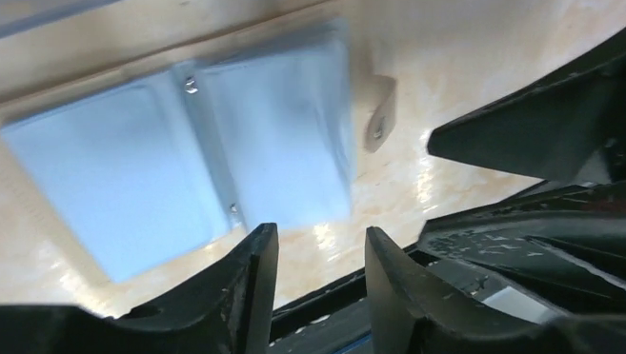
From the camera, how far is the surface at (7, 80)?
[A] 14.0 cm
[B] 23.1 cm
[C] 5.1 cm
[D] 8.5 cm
[A] 14.0 cm
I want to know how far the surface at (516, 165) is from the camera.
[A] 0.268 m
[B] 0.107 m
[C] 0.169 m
[C] 0.169 m
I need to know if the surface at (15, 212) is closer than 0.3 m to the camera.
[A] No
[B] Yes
[B] Yes
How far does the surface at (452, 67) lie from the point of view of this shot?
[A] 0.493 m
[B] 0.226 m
[B] 0.226 m
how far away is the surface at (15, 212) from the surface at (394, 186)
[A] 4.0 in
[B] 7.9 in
[B] 7.9 in
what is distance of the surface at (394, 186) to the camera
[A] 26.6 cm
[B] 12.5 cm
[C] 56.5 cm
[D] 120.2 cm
[A] 26.6 cm
